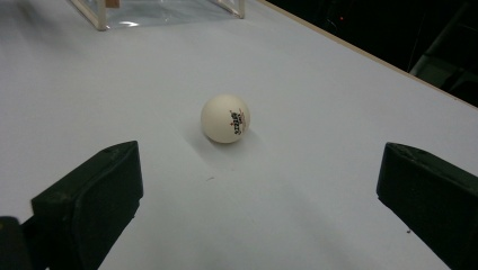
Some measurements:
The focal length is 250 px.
Query: What would you say the width of the runaway ball is? Measure in m.
Result: 0.037 m
Query: The runaway ball — depth? Measure in m.
Result: 0.179 m
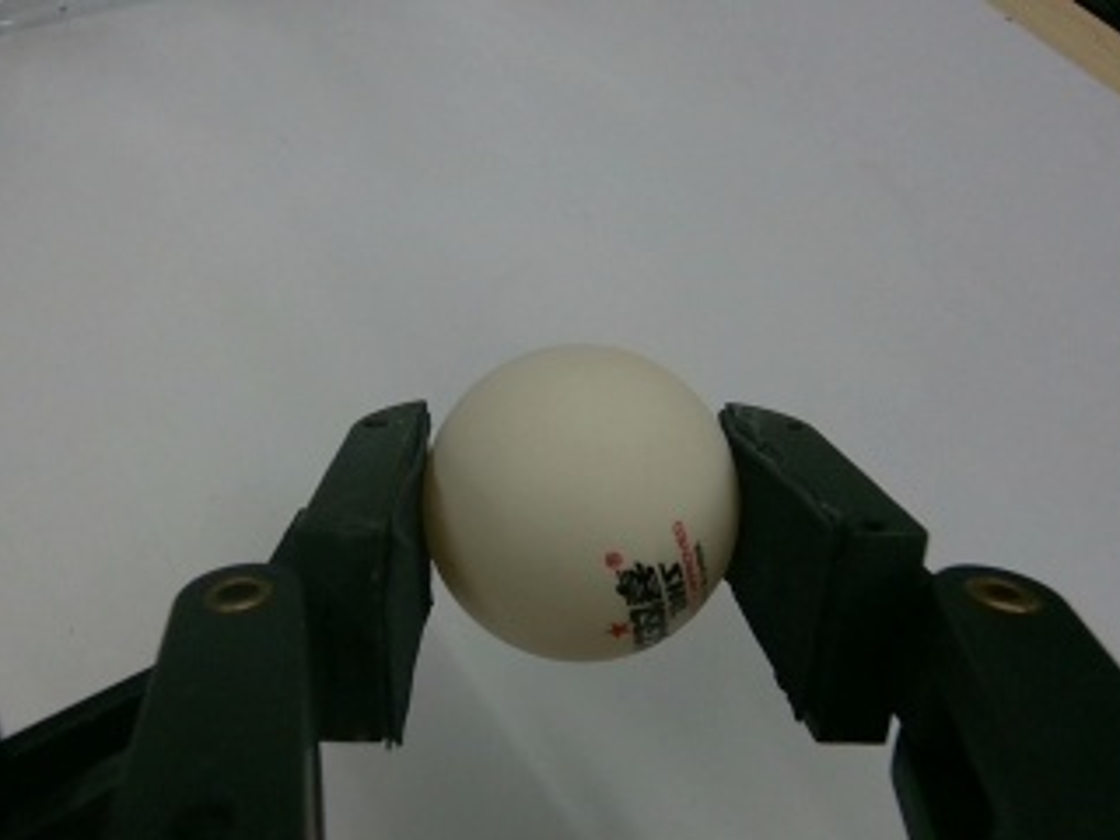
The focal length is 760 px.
Query: What would you say the width of the cream ping-pong ball is? Measure in m.
Result: 0.032 m
Query: The cream ping-pong ball — depth? Measure in m.
Result: 0.068 m
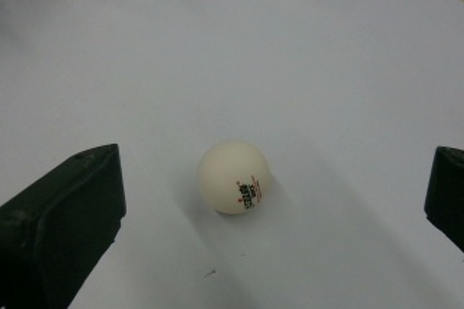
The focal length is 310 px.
Query: What would you say the width of the ball is? Measure in m.
Result: 0.038 m
Query: The ball — depth? Measure in m.
Result: 0.152 m
